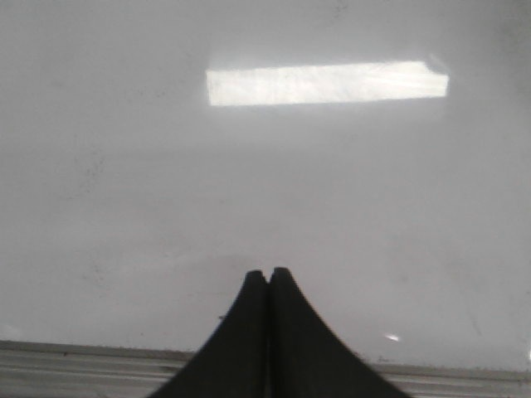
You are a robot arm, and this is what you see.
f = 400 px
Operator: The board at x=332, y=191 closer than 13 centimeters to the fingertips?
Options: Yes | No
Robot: Yes
